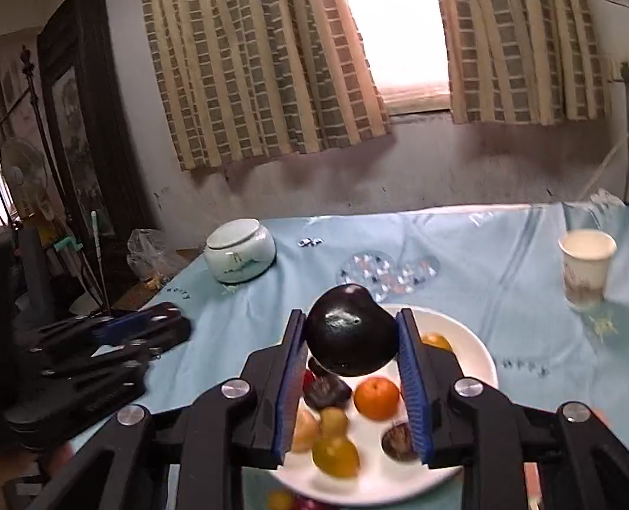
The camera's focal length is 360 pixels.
Tell me the distance between the camera and point [208, 224]. Give it in meters. A rough figure will do. Digits only.
1.60
How far apart are point [422, 111] and point [46, 274] in real space, point to point? Give it in meters. A rough figure will do. Digits only.
2.19
What distance is point [422, 111] from the camera at? Give it in meters. A rough figure will do. Digits only.
1.01
What depth would a depth sensor at the camera report for point [46, 274]? Give it in meters. A rough figure will do. Digits only.
1.76
